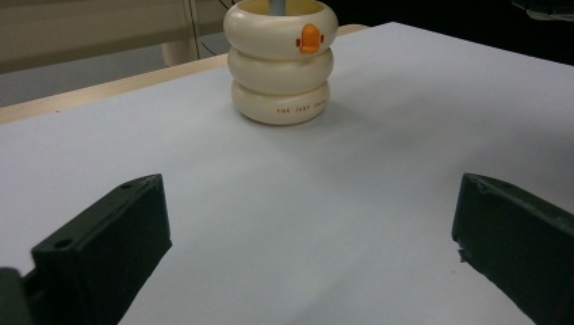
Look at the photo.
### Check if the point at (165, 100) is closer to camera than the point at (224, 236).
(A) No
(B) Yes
A

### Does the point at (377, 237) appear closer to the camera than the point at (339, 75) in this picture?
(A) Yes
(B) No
A

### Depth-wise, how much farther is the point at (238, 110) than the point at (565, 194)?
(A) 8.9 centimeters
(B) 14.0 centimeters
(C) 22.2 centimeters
A

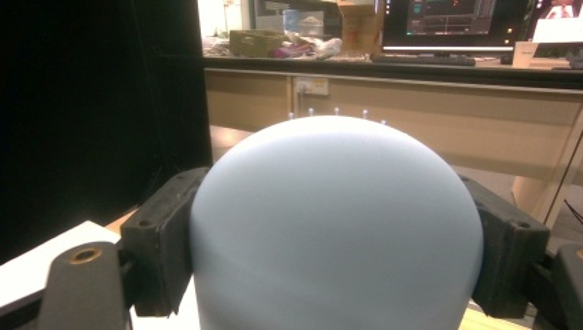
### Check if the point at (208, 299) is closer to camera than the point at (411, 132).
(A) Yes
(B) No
A

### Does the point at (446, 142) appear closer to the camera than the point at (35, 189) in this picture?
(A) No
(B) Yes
A

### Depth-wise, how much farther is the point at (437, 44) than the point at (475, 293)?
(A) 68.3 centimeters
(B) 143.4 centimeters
B

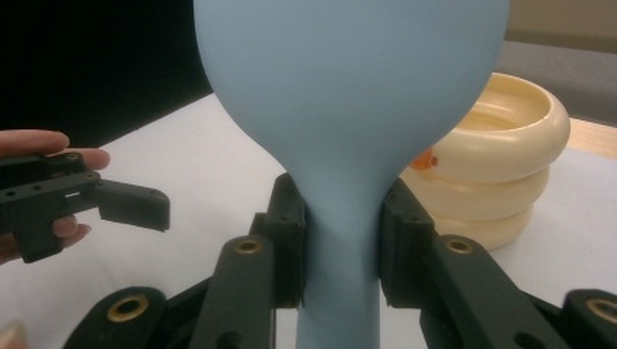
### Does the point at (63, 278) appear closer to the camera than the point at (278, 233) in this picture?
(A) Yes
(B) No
B

